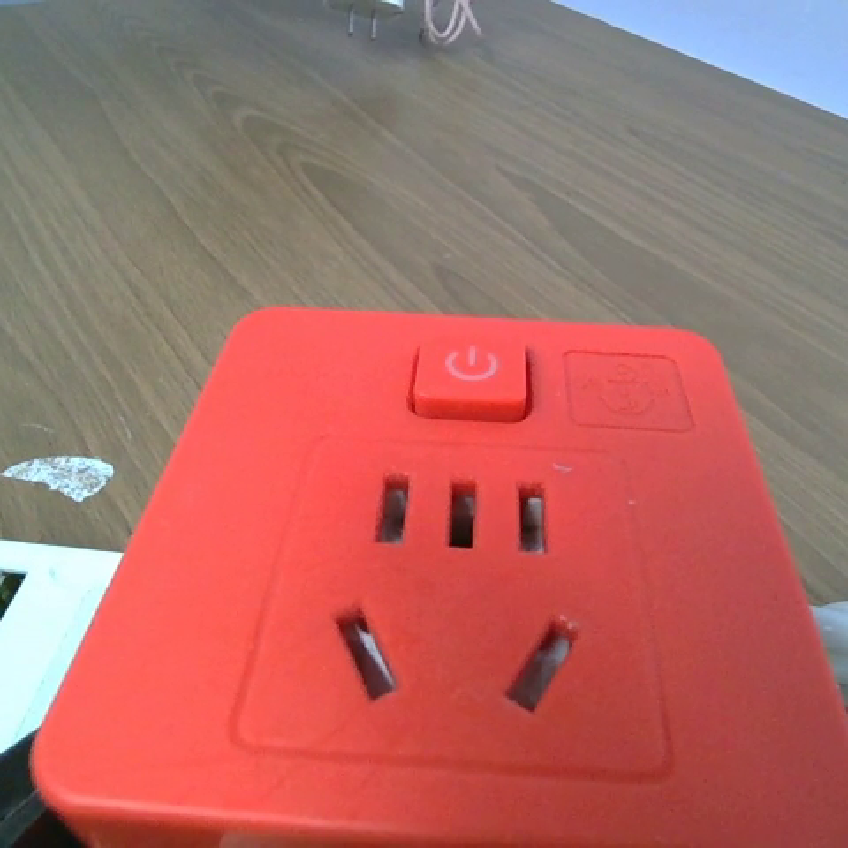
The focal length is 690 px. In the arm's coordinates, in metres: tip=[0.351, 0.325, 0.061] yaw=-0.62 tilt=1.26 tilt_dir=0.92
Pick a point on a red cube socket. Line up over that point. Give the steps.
Red cube socket: at (456, 587)
Going straight down, the gripper lands at: (444, 664)
Gap right in the image ≈ -0.003 m
Gap up in the image ≈ -0.013 m (measured parallel to the ground, though from here the point appears above the landing spot)
Image right, in the arm's axes = (cos(yaw), sin(yaw)) = (cos(-0.62), sin(-0.62)) = (0.814, -0.581)
Image up, in the arm's axes = (-sin(yaw), cos(yaw)) = (0.581, 0.814)
Move = gap right × image right + gap up × image up = -0.003 × (0.814, -0.581) + (-0.013) × (0.581, 0.814) = (-0.010, -0.009) m
Target = tip + move = (0.351, 0.325) + (-0.010, -0.009) = (0.341, 0.316) m
Distance to move = √((-0.010)² + (-0.009)²) = 0.013 m
Lined up already (within 0.02 m)? 0.013 < 0.02, so yes
